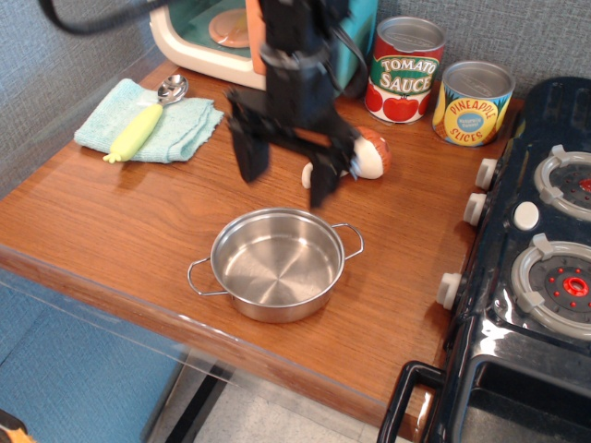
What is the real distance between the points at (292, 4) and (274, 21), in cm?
1.6
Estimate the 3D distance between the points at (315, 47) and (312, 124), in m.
0.048
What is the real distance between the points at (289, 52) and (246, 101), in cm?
5.9
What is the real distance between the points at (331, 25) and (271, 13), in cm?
3.6
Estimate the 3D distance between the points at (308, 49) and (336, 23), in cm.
2.4
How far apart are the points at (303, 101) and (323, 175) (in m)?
0.050
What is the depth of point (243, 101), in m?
0.375
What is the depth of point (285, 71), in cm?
33.6
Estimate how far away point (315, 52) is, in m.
0.333
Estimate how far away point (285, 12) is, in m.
0.313
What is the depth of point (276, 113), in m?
0.360
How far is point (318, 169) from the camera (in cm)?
36.4
